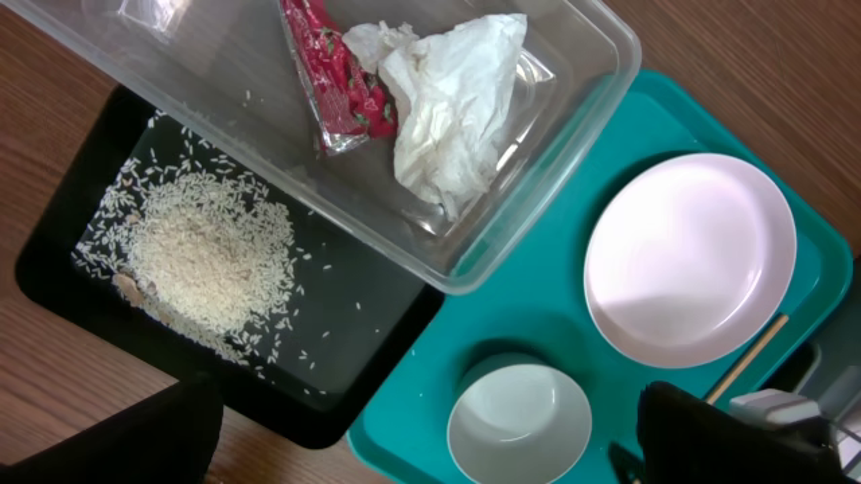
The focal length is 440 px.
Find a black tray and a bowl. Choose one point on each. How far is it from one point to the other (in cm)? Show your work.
Black tray: pixel (310, 422), depth: about 38.4 cm
Bowl: pixel (521, 412), depth: about 40.6 cm
Offset in the image plane: about 19.1 cm
Depth offset = 40.6 - 38.4 = 2.2 cm
Straight-line distance = sqrt(offset in the image plane^2 + depth offset^2) = sqrt(19.1^2 + 2.2^2) = 19.2 cm
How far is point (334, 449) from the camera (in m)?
0.408
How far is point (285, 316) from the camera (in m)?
0.373
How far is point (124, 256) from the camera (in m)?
0.351
